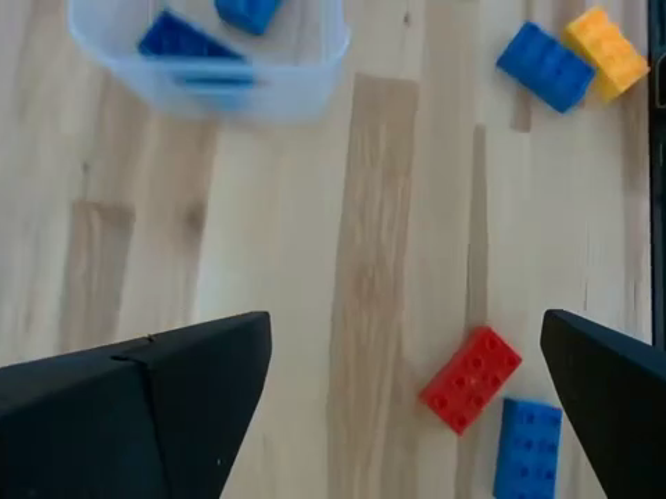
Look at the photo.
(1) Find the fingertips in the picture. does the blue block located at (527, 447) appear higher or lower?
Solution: lower
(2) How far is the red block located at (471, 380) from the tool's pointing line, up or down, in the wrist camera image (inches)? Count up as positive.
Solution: -4.7
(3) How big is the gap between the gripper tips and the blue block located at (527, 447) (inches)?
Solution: 8.9
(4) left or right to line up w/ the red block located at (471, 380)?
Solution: right
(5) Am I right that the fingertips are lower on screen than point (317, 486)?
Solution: no
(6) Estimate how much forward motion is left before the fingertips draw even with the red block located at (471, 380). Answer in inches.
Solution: 5.8
